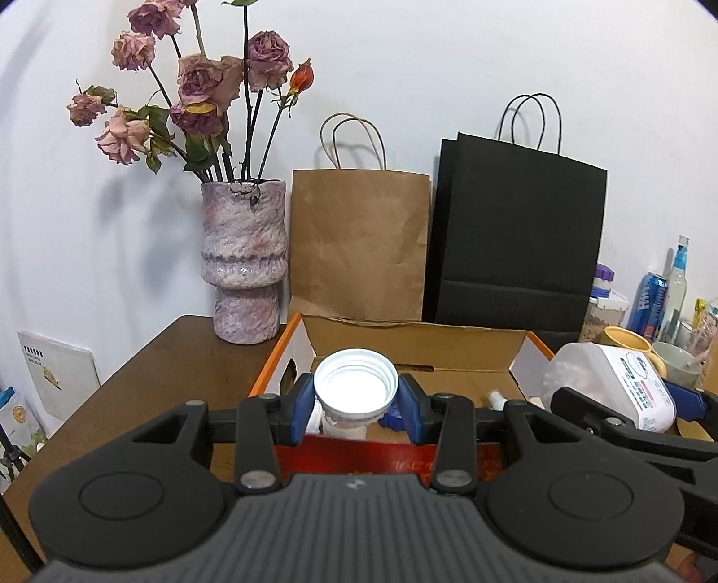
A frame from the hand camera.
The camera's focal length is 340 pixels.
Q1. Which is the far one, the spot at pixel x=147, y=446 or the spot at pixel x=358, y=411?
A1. the spot at pixel x=358, y=411

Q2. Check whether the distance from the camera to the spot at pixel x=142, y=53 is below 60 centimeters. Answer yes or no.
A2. yes

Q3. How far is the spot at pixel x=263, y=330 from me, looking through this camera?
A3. 50.0 centimeters

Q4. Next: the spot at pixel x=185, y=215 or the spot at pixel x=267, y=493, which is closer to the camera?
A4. the spot at pixel x=267, y=493

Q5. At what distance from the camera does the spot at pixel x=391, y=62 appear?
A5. 44.4 centimeters

